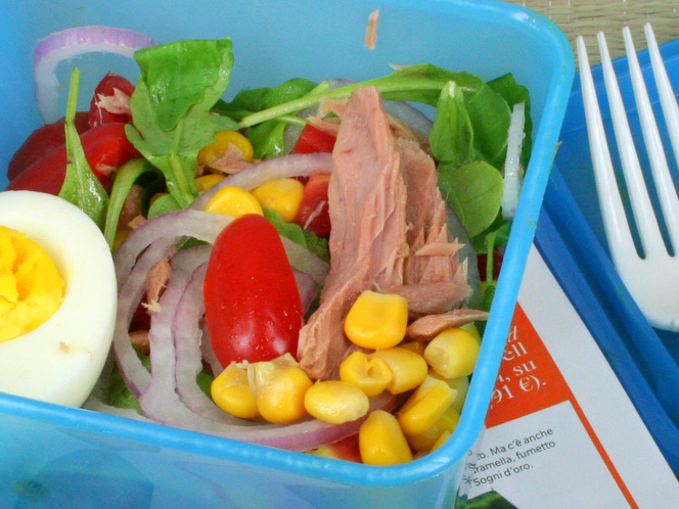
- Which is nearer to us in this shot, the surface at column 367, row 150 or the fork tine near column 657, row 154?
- The surface at column 367, row 150
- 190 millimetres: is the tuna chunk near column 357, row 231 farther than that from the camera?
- Yes
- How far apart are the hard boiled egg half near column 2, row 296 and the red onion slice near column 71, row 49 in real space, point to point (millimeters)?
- 72 millimetres
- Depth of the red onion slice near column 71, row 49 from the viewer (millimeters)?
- 282 millimetres
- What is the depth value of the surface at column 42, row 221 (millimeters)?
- 246 millimetres
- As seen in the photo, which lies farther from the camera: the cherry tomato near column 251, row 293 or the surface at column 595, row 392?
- The surface at column 595, row 392
